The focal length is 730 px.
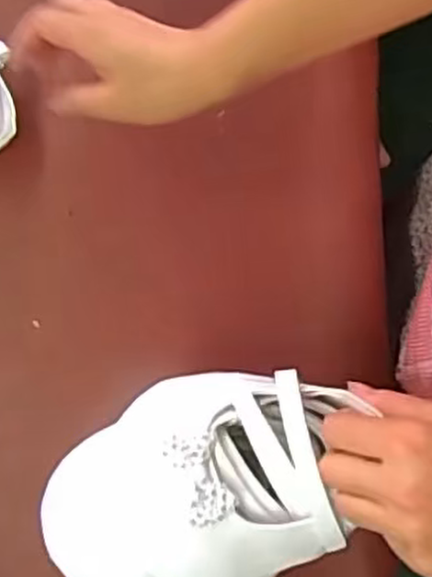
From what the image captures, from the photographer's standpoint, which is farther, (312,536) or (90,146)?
(90,146)

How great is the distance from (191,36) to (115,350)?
0.861ft

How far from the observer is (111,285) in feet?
1.948

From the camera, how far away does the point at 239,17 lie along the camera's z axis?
1.399 feet

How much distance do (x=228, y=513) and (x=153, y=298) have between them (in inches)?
7.88

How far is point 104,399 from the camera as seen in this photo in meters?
0.594

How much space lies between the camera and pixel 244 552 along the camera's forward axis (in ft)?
1.507

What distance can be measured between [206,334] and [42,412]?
14.8 cm

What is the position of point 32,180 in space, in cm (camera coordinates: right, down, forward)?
(-14.8, -8.7, 57.3)

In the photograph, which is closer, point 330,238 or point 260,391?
point 260,391

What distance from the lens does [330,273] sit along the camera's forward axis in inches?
24.29

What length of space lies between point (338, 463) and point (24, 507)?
0.291 meters

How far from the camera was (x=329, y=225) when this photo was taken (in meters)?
0.614

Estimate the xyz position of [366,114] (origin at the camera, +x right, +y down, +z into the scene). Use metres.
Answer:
(0.121, -0.142, 0.596)

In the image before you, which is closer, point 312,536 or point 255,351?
point 312,536

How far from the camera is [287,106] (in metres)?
0.585

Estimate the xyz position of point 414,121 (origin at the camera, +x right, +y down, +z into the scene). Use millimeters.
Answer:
(361, -307, 1348)

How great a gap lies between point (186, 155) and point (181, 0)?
0.146m

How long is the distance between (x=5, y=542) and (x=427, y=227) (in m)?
0.441

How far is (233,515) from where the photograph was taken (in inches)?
17.94

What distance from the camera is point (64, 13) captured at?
46.3 cm
